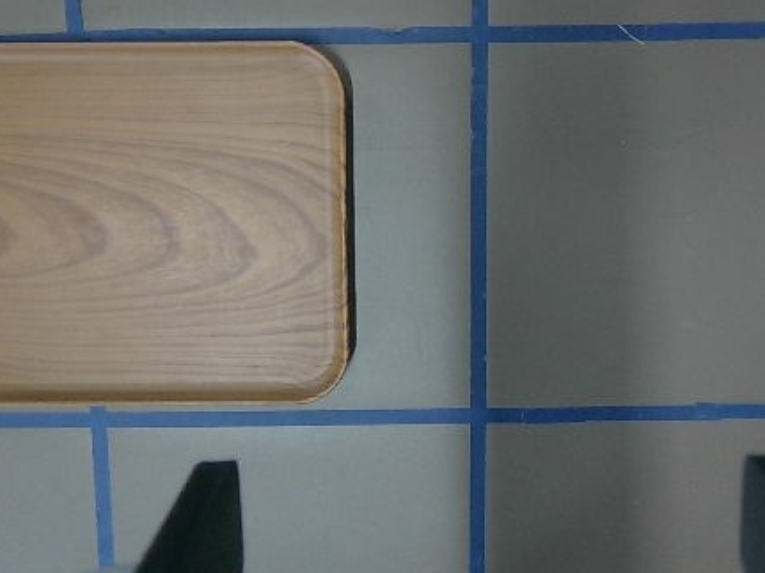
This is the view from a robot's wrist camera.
Q1. Sideways move to line up with the tray at <94, 224>, please. I need it in centimetres. Just the number. Use signs: + is right.
A1. -21.7

Q2. What's the approach distance from the fingertips to the tray at <94, 224>? I need it in centimetres. Just the number.
A2. 34.8

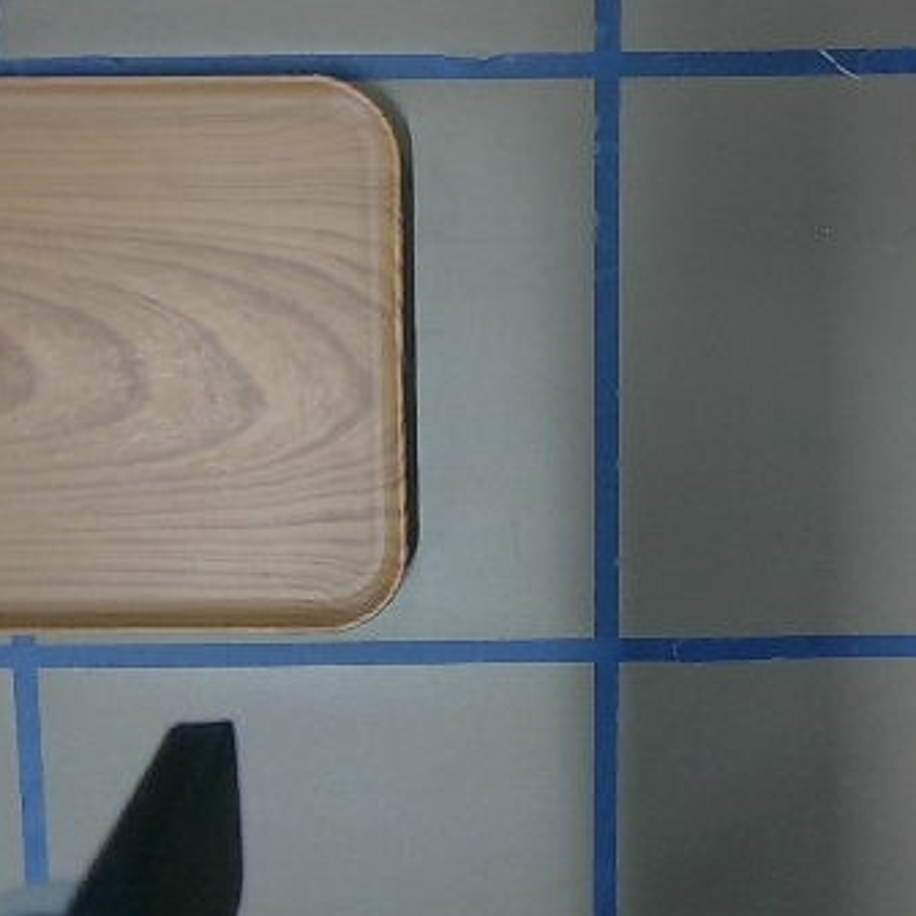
Q3. Sideways move to line up with the tray at <14, 353>, please. I need it in centimetres. Just the number. Use signs: + is right.
A3. -21.7

Q4. What's the approach distance from the fingertips to the tray at <14, 353>? I need it in centimetres. Just the number.
A4. 34.8

